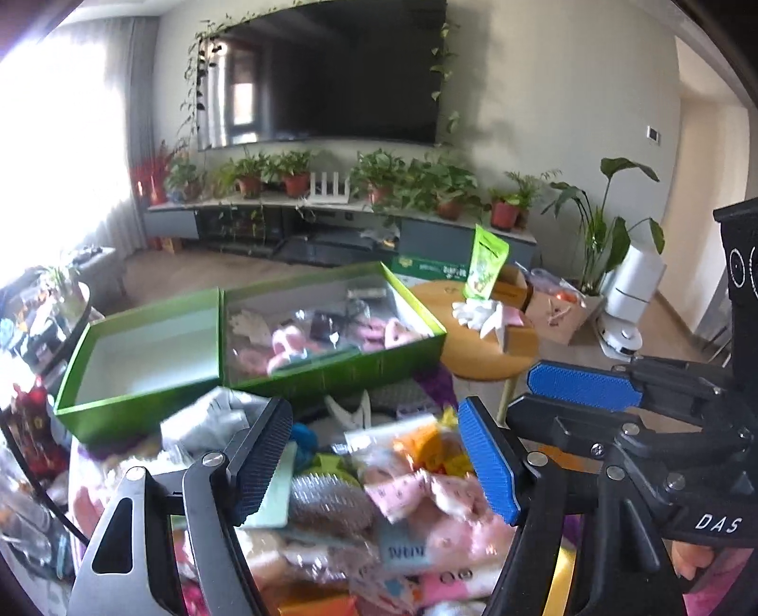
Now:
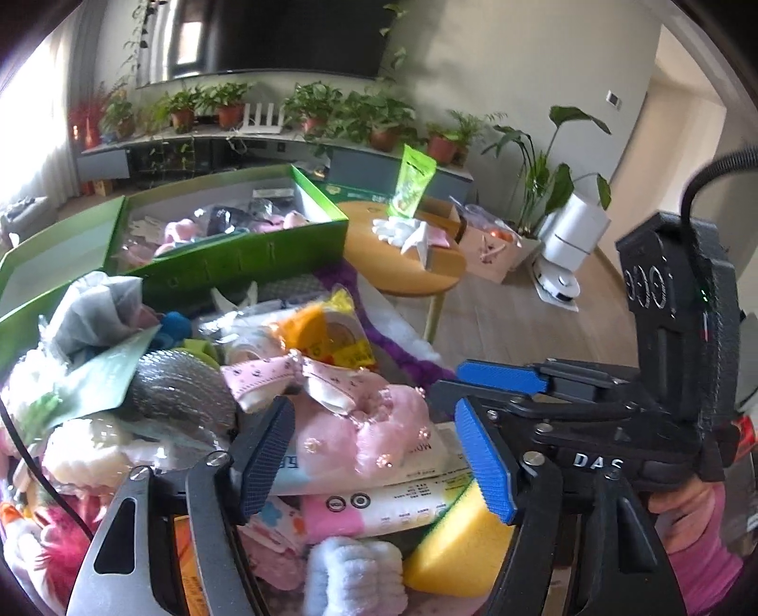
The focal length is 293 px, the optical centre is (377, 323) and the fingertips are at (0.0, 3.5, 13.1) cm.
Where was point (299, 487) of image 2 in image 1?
[422, 569]
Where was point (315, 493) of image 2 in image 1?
[432, 572]
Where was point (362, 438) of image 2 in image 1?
[476, 534]
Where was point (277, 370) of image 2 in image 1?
[414, 491]
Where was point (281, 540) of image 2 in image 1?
[401, 605]
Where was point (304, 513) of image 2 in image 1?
[423, 586]
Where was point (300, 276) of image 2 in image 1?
[402, 382]
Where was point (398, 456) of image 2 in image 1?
[500, 545]
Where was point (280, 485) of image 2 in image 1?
[407, 568]
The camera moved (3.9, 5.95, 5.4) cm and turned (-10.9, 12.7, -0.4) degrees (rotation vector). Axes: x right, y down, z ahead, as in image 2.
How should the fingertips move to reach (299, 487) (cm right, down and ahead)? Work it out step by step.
Match in image 1: (422, 569)
Lens distortion: too large to triangulate
Estimated depth ≈ 14.9 cm
Right of the camera ≈ -4.6 cm
Down from the camera ≈ 9.6 cm
Offset = (right, down, depth) - fingertips = (-4.6, 9.6, 14.9) - (0.0, 3.5, 13.1) = (-4.6, 6.1, 1.8) cm
Between the fingers? no
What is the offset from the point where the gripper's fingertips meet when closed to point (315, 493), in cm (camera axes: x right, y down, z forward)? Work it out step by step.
Match in image 1: (432, 572)
Lens distortion: too large to triangulate
Estimated depth ≈ 15.2 cm
Right of the camera ≈ -3.7 cm
Down from the camera ≈ 10.2 cm
Offset = (right, down, depth) - fingertips = (-3.7, 10.2, 15.2) - (0.0, 3.5, 13.1) = (-3.7, 6.7, 2.1) cm
Between the fingers? no
